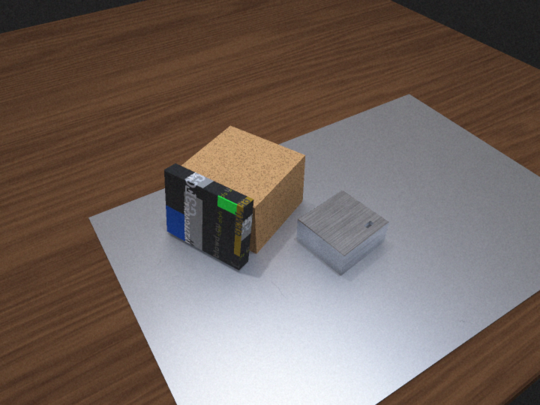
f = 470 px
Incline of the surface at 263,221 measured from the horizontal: 90°
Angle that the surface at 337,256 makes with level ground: 90°
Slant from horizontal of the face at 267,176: 0°
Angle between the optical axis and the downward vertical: 46°
